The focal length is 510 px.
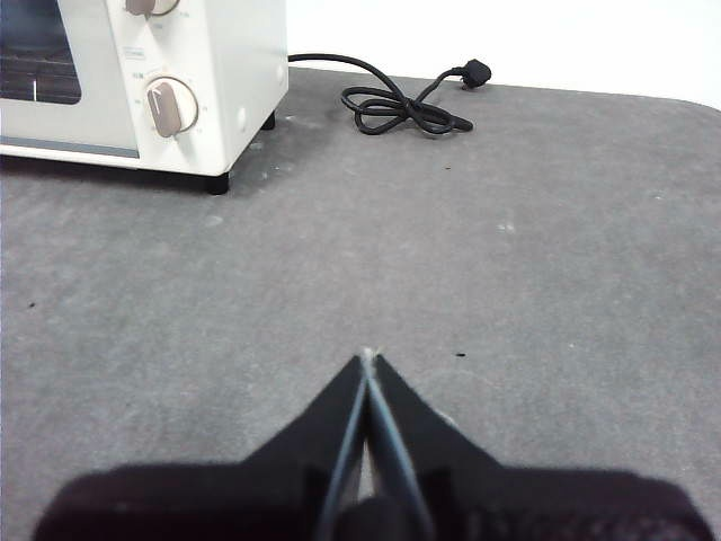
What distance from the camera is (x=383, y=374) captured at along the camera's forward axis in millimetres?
114

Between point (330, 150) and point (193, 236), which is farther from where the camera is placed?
point (330, 150)

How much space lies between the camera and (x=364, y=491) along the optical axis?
215 millimetres

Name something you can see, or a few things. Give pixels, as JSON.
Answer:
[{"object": "black cord", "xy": [401, 107]}]

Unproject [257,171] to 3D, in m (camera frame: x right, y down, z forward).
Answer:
(-0.098, -0.085, 0.445)

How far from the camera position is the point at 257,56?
0.413 m

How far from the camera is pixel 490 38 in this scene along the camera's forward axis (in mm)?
665

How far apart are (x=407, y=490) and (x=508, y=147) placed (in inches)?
19.48

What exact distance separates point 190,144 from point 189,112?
0.025 metres

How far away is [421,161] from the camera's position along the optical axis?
1.592ft

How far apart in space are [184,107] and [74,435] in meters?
0.216

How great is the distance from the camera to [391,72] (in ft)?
2.308

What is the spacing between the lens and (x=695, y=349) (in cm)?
29.8

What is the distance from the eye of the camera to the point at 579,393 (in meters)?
0.267

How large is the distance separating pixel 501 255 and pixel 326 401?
28.8 cm

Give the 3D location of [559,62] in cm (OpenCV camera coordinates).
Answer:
(25.1, -27.3, 67.5)

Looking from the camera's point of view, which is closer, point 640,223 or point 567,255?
point 567,255

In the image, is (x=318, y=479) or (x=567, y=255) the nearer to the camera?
(x=318, y=479)
